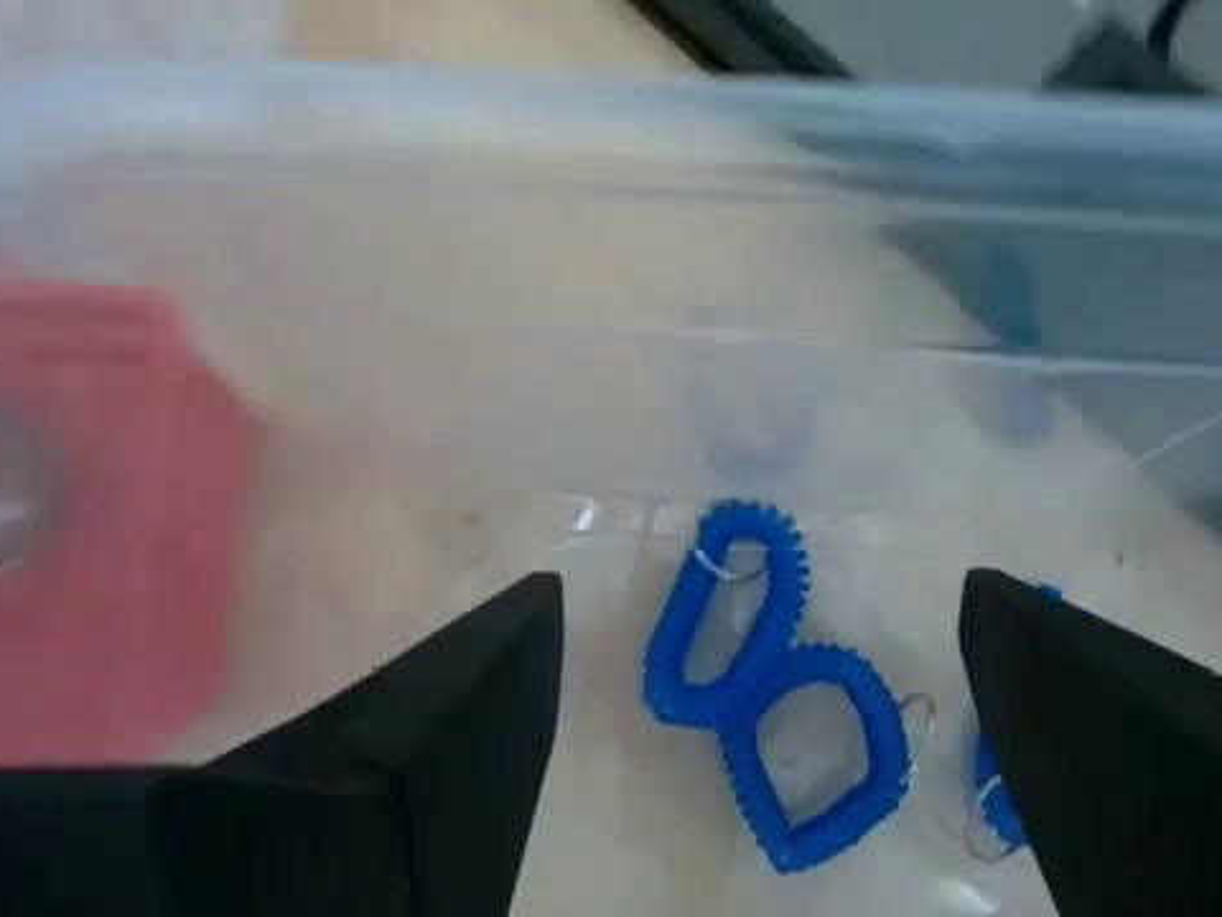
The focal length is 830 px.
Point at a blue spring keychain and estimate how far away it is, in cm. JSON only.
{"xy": [772, 666], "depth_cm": 22.2}
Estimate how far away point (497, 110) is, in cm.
9.7
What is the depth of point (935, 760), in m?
0.22
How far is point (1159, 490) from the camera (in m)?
0.24
